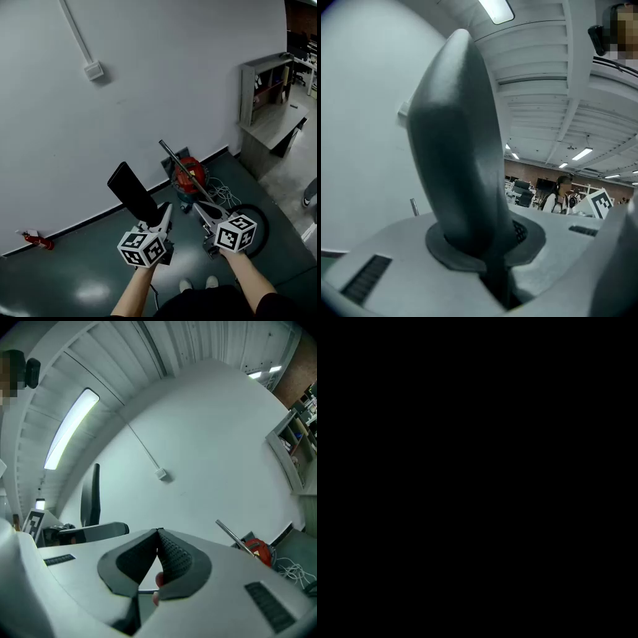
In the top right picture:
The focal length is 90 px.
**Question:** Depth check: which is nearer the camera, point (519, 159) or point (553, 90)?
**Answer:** Point (553, 90).

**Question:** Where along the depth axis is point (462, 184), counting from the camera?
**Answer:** 0.05 m.

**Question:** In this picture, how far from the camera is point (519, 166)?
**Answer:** 5.87 m.

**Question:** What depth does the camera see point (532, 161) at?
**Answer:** 5.44 m.

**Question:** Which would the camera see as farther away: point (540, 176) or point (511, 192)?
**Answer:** Point (540, 176).

